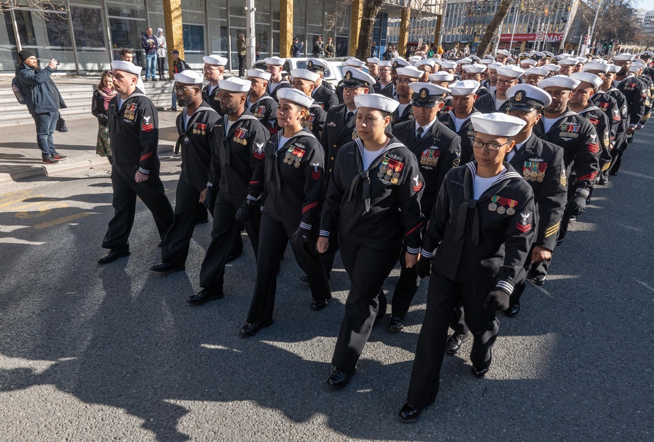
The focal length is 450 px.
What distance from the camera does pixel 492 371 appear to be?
11.9 ft

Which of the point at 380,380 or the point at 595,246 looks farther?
the point at 595,246

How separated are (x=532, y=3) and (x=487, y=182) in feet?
71.2

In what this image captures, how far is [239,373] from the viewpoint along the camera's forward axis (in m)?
3.50

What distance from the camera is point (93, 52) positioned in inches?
721

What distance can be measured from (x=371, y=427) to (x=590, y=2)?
31.5 metres

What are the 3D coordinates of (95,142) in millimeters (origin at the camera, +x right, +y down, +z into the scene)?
(-5262, -1774, 10289)

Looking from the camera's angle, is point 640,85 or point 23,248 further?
point 640,85

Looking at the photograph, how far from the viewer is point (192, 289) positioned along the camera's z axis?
4.72 meters

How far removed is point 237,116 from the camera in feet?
14.1

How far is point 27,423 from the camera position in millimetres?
2965

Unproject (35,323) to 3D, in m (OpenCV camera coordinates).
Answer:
(-2.57, 0.91, 4.00)

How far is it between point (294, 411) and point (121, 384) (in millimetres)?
1311

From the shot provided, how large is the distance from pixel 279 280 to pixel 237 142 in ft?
5.29

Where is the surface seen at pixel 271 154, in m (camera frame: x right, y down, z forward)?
(-0.48, -0.57, 3.86)

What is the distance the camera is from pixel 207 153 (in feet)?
15.8

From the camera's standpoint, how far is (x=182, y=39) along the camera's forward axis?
19500 mm

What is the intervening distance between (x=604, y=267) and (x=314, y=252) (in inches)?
148

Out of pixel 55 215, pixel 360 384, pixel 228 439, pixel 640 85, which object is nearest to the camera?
pixel 228 439

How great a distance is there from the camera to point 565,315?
14.5 ft

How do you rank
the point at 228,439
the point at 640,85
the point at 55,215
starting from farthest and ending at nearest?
1. the point at 640,85
2. the point at 55,215
3. the point at 228,439

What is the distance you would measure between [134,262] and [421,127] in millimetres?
3533
